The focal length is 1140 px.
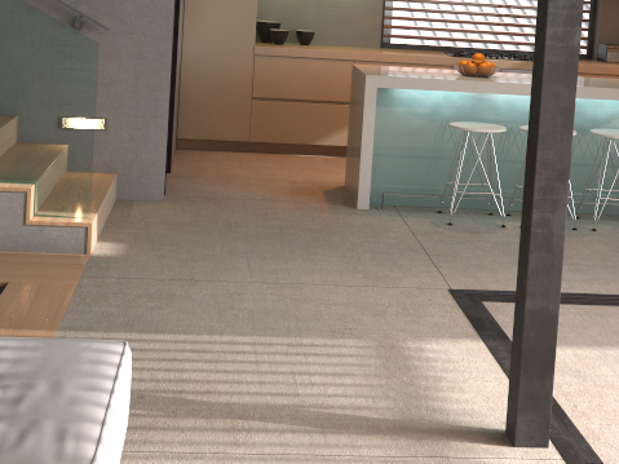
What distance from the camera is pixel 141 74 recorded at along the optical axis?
7367 mm

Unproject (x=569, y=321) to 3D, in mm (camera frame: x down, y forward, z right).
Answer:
(420, 5581, 1245)

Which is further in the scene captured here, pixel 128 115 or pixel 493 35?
pixel 493 35

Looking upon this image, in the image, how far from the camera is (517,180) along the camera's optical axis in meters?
7.68

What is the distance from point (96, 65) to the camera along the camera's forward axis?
19.8 ft

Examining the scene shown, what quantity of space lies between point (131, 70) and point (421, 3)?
3.70 m

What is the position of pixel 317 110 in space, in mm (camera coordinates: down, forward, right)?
(-1014, 9563, 63)

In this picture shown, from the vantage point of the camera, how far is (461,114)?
7.75 metres

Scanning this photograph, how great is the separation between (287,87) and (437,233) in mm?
2832

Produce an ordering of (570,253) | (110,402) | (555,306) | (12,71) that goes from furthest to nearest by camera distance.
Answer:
(570,253), (12,71), (555,306), (110,402)

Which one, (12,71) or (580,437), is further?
(12,71)

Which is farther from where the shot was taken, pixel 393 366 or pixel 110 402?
pixel 393 366

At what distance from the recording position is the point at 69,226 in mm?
6129

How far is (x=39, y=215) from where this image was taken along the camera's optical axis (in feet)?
20.3

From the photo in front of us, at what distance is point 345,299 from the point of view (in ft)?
18.5

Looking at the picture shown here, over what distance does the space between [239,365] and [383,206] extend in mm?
3171

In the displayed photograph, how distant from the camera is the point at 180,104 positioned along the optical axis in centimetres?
947

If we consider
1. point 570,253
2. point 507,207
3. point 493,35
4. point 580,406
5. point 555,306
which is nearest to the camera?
point 555,306

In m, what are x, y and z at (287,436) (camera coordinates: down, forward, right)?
(0.68, 4.05, -0.07)

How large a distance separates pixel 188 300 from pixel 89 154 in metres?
1.14

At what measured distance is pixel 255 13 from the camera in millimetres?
9334

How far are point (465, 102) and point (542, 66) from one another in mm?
3992

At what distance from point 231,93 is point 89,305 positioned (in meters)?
4.41
